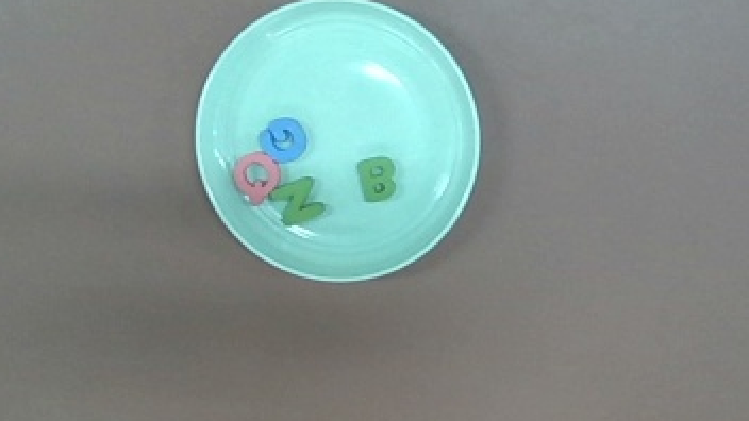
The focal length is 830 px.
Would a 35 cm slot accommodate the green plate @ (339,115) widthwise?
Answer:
Yes
